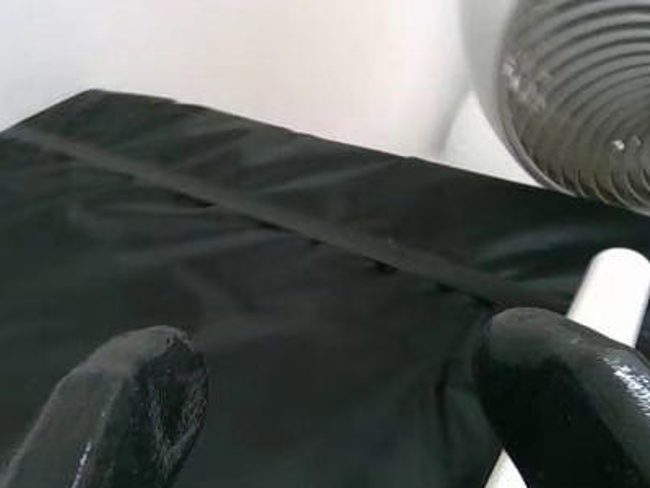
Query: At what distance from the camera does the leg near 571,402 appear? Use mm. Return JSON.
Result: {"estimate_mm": 74}
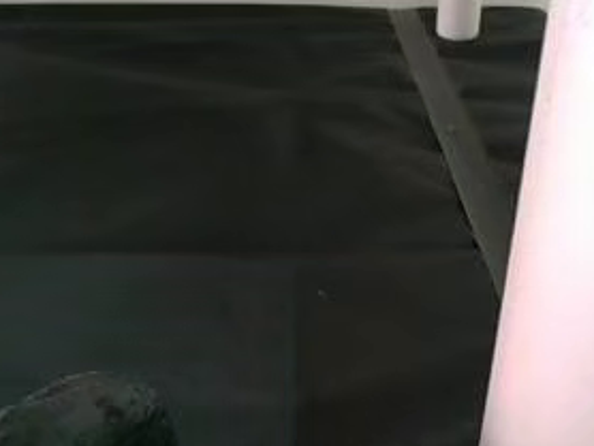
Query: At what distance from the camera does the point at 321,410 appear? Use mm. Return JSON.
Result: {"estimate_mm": 232}
